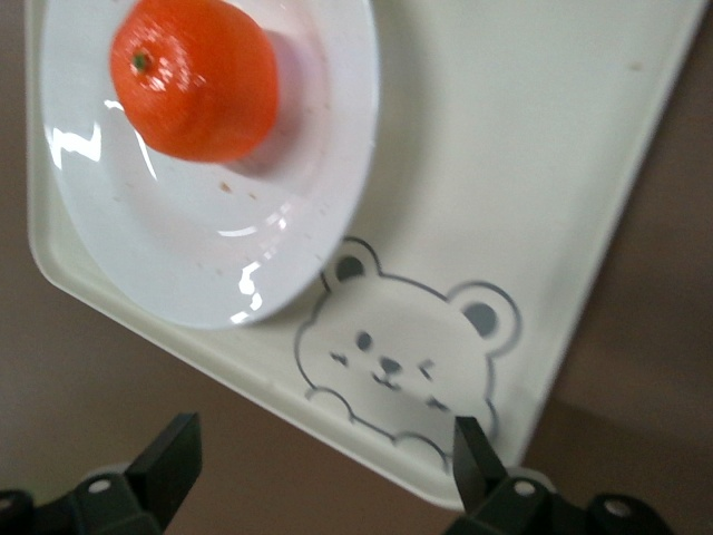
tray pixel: <523, 190>
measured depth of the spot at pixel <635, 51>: 15.3 cm.
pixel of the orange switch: No orange switch in view.
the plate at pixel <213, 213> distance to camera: 24.0 cm.
